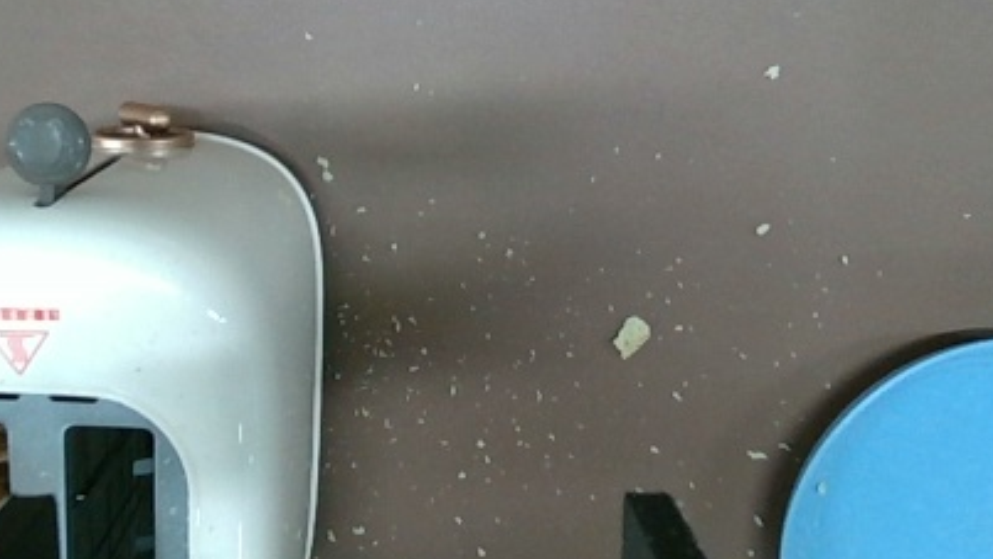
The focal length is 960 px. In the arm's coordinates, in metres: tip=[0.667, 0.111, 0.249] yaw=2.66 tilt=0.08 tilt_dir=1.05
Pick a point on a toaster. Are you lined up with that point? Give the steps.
Toaster: at (225, 341)
Going straight down, the gripper lands at: (383, 194)
Error right in the picture: about -0.039 m
Error up in the picture: about -0.007 m
Picture right, in the arm's axes = (cos(yaw), sin(yaw)) = (cos(2.66), sin(2.66)) = (-0.886, 0.463)
Picture up, in the arm's axes = (-sin(yaw), cos(yaw)) = (-0.463, -0.886)
Move = error right * picture right + error up * picture up = -0.039 * (-0.886, 0.463) + (-0.007) * (-0.463, -0.886) = (0.038, -0.012) m
New position = tip + move = (0.667, 0.111) + (0.038, -0.012) = (0.705, 0.099) m
Distance to move = sqrt(0.038^2 + (-0.012)^2) = 0.040 m
Lined up (within 0.02 m)? 0.040 >= 0.02, so no
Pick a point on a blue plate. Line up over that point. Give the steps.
Blue plate: at (989, 525)
Going straight down, the gripper lands at: (383, 194)
Error right in the picture: about 0.279 m
Error up in the picture: about -0.163 m
Picture right, in the arm's axes = (cos(yaw), sin(yaw)) = (cos(2.66), sin(2.66)) = (-0.886, 0.463)
Picture up, in the arm's axes = (-sin(yaw), cos(yaw)) = (-0.463, -0.886)
Move = error right * picture right + error up * picture up = 0.279 * (-0.886, 0.463) + (-0.163) * (-0.463, -0.886) = (-0.172, 0.274) m
New position = tip + move = (0.667, 0.111) + (-0.172, 0.274) = (0.495, 0.385) m
Distance to move = sqrt((-0.172)^2 + 0.274^2) = 0.324 m
Lined up before moving (within 0.02 m)? 0.324 >= 0.02, so no
